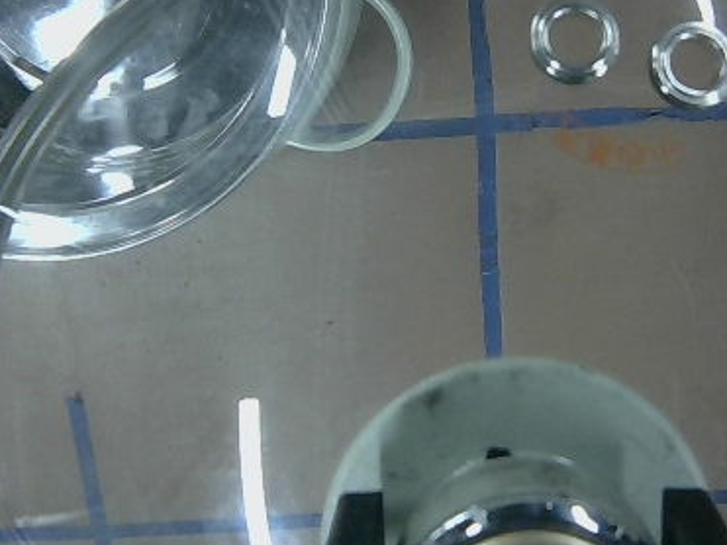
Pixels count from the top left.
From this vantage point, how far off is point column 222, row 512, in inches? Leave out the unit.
22.6
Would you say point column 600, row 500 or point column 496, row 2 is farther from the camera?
point column 496, row 2
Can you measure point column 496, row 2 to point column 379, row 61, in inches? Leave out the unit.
2.7
